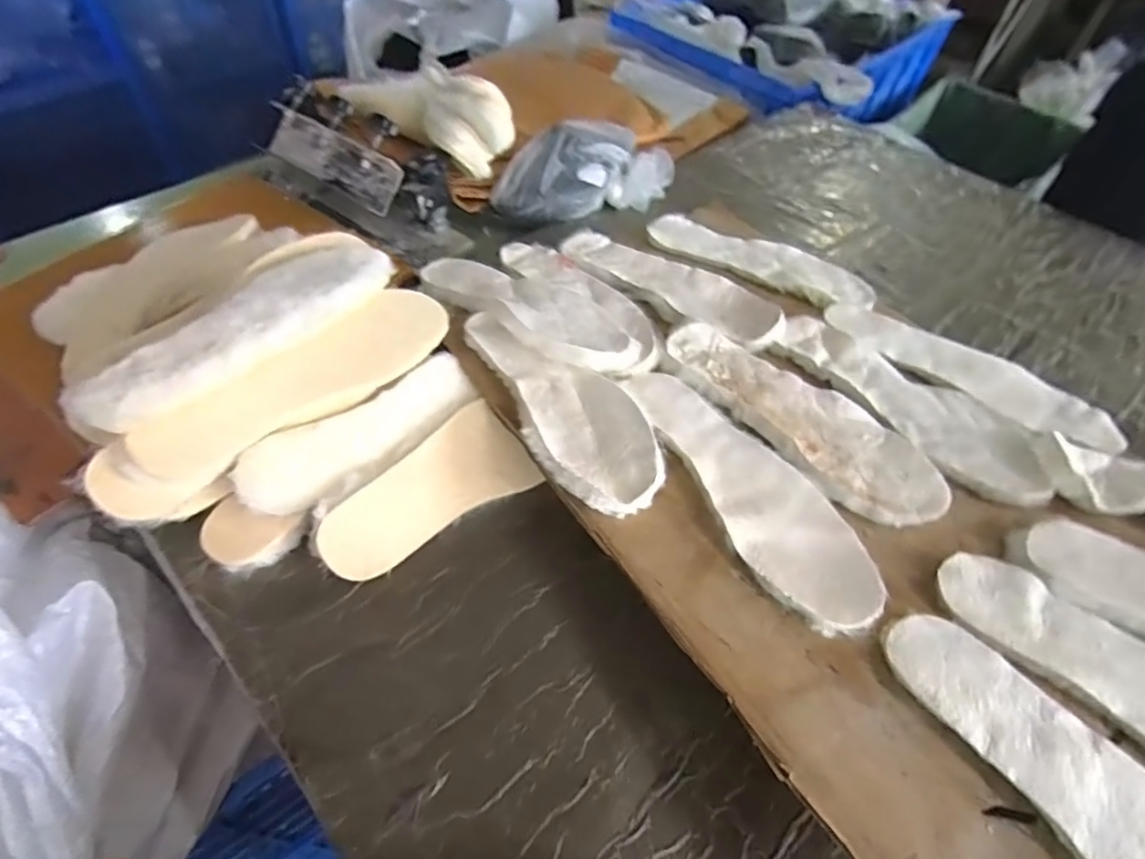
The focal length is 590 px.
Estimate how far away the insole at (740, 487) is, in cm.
48.3
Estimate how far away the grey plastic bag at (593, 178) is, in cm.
79.4
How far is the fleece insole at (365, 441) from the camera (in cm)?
52.2
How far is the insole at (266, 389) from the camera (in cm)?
50.2
